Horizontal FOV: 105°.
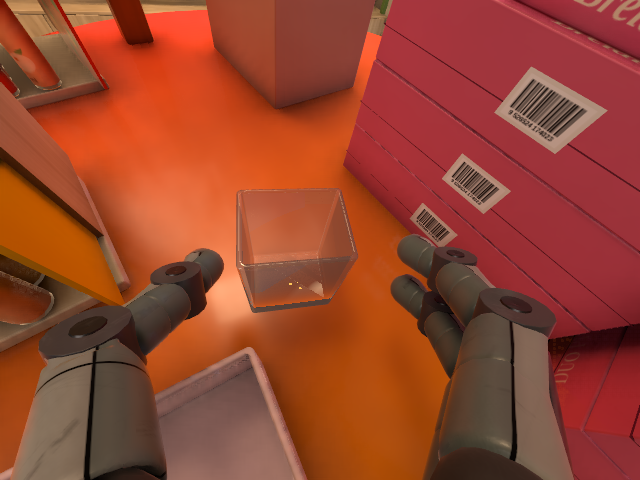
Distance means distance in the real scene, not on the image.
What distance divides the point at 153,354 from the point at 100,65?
370 millimetres

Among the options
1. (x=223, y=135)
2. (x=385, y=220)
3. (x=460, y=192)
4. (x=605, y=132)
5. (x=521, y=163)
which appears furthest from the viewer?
(x=223, y=135)

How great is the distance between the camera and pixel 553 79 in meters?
0.121

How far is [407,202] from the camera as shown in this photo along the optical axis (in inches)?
9.18

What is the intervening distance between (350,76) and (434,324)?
1.221 ft

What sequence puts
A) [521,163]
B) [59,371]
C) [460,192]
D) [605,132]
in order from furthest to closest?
[460,192] → [521,163] → [605,132] → [59,371]

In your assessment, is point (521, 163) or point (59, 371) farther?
point (521, 163)

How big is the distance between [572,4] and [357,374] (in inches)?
9.17

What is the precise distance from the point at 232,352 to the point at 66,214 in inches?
5.58

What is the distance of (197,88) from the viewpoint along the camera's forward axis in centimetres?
31.7

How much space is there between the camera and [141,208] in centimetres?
21.9

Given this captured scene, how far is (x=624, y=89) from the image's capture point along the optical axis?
0.349 feet

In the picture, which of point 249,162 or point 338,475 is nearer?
point 338,475

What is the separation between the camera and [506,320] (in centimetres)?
6.3

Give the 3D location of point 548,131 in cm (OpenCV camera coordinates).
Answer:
(12.2, -5.8, 13.2)

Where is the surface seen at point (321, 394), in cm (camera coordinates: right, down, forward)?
(0.1, 10.6, 16.9)

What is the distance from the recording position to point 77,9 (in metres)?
1.618

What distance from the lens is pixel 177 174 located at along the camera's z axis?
0.799 feet

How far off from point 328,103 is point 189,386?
355mm

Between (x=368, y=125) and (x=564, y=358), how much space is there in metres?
0.241

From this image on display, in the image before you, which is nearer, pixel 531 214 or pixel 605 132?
pixel 605 132

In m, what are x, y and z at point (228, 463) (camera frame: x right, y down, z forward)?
(-0.053, 0.129, 0.142)

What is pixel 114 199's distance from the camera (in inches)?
8.63
